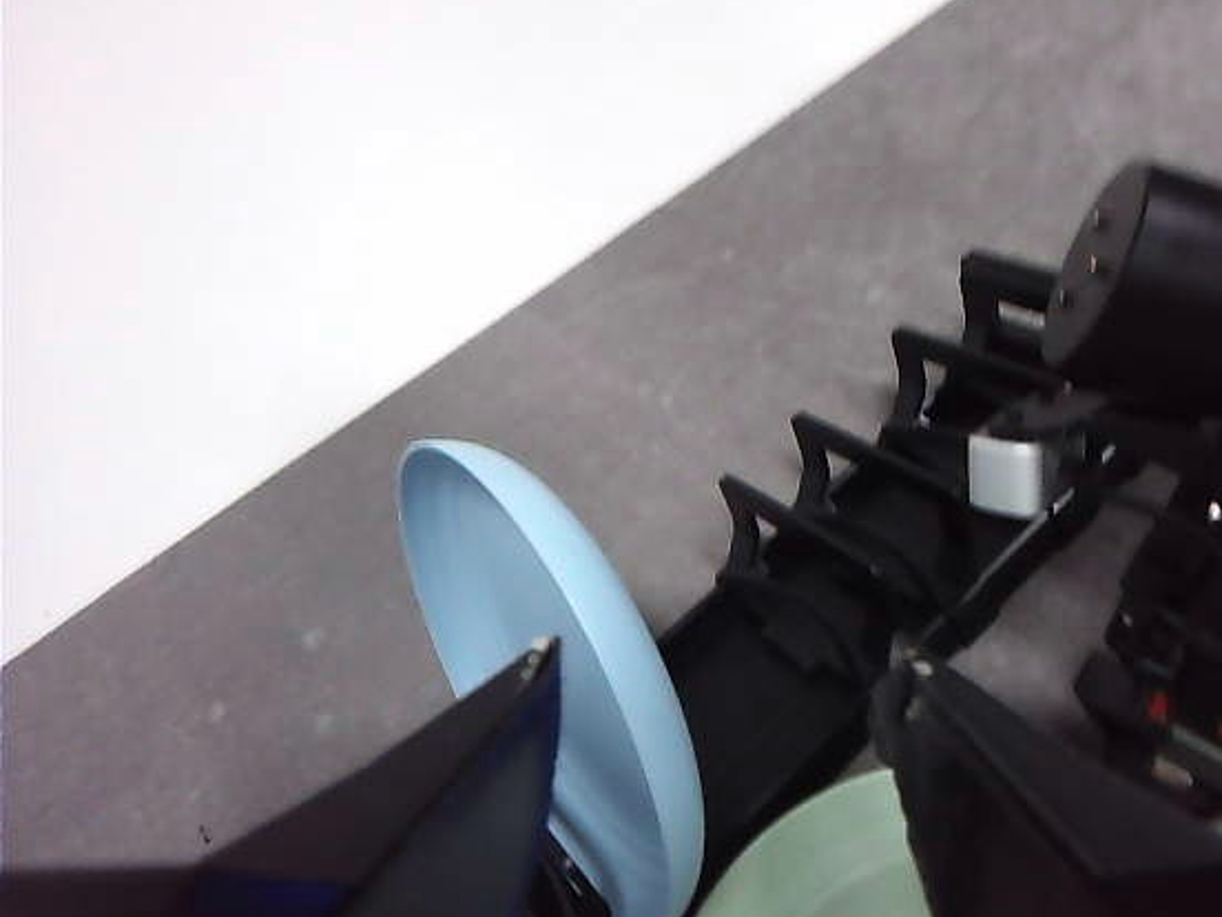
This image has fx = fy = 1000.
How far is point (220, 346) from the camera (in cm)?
69.6
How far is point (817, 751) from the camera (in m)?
0.419
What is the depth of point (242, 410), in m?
0.722
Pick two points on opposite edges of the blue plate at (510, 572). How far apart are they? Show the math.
Physical span ≈ 18.7 cm
Opposite edges: (411, 445), (698, 876)
Span in the image = sqrt((698 - 411)^2 + (876 - 445)^2) = 518 px
